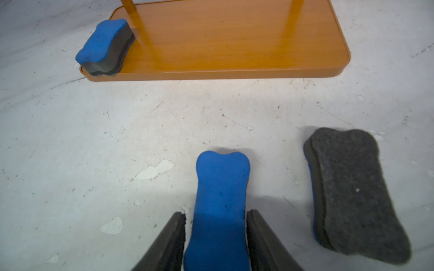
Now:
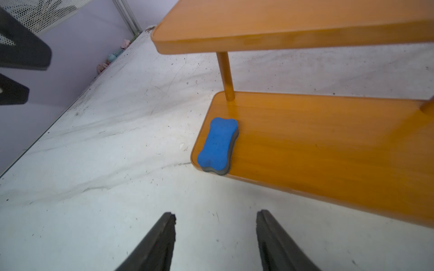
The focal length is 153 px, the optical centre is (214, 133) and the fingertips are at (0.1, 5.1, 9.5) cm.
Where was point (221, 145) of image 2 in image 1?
[103, 41]
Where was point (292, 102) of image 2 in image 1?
[191, 4]
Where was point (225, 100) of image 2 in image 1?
[126, 14]
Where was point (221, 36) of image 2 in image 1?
out of view
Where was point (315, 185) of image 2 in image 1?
[198, 65]
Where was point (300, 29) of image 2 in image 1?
out of view
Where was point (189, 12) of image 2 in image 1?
out of view
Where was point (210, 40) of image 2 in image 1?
out of view
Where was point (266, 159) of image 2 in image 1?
[158, 54]
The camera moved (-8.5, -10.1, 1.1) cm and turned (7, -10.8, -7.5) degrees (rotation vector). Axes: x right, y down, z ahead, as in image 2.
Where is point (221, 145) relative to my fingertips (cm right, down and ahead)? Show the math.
In image 1: (103, 41)
Lens distortion: small
Without the rotation = (103, 41) rotated by (-7, 10.8, 7.5) degrees = (157, 63)
Disparity in y = 63 - 145 = -82 px
Pixels from centre = 63 - 133 = -70 px
Depth = (focal length × move down - pixels from centre × move ahead) / disparity = (153 × (-10.1) - (-70) × 1.1) / (-82) = (-1545.3 - (-77)) / (-82) = -1468.3 / (-82) = 17.9 cm
Right of the camera = (x - centre x) × depth / focal length = (221 - 214) × 17.9 / 153 = 0.8 cm
Down from the camera = (y - centre y) × depth / focal length = (145 - 133) × 17.9 / 153 = 1.4 cm
Offset = (right, down, depth) - fingertips = (0.8, 1.4, 17.9) - (0.1, 5.1, 9.5) = (0.7, -3.7, 8.4) cm
Between the fingers? no
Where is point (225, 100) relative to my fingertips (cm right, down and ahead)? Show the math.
In image 1: (126, 14)
Lens distortion: small
Without the rotation = (126, 14) rotated by (-7, 10.8, 7.5) degrees = (178, 42)
Disparity in y = 42 - 100 = -58 px
Pixels from centre = 42 - 133 = -91 px
Depth = (focal length × move down - pixels from centre × move ahead) / disparity = (153 × (-10.1) - (-91) × 1.1) / (-58) = (-1545.3 - (-100.1)) / (-58) = -1445.2 / (-58) = 24.9 cm
Right of the camera ≈ 1.8 cm
Down from the camera ≈ -5.0 cm
Offset = (right, down, depth) - fingertips = (1.8, -5.0, 24.9) - (0.1, 5.1, 9.5) = (1.7, -10.1, 15.4) cm
Between the fingers? no
